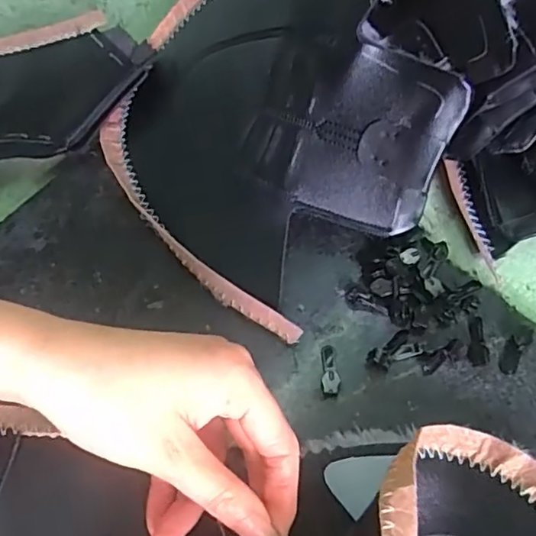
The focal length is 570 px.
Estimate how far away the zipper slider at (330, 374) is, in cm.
31.4
